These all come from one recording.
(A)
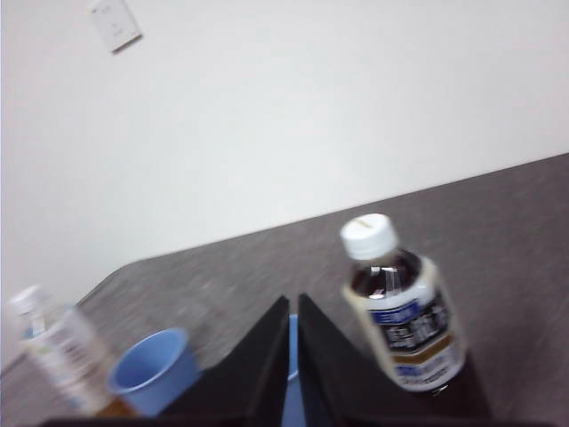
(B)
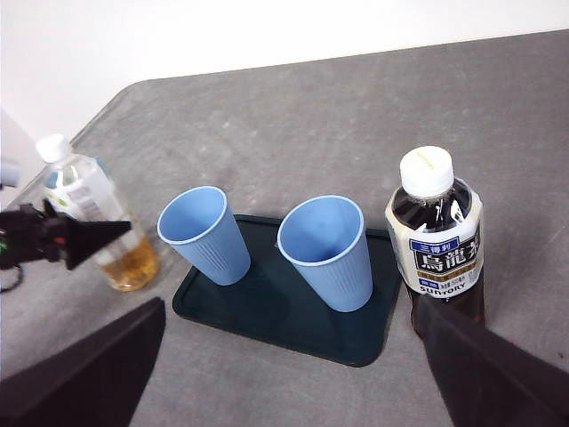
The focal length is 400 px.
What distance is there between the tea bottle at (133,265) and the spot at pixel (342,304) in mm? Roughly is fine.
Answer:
275 millimeters
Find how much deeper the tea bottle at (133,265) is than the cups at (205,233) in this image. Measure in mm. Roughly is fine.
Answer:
97 millimeters
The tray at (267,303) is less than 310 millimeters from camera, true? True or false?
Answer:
false
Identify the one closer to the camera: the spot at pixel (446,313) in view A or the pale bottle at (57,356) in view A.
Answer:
the spot at pixel (446,313) in view A
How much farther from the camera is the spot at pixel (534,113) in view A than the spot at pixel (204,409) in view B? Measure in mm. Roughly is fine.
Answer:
238 millimeters
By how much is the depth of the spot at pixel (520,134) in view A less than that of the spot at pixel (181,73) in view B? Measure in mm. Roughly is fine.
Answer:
295 millimeters
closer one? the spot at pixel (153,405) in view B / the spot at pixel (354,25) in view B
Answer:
the spot at pixel (153,405) in view B
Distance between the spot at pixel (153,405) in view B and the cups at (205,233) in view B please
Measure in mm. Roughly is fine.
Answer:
189 millimeters
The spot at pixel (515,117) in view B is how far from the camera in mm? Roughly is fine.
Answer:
527 millimeters
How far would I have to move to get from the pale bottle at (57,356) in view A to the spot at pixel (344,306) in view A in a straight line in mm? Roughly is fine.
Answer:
338 millimeters
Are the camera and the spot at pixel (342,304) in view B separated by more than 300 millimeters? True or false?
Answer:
true
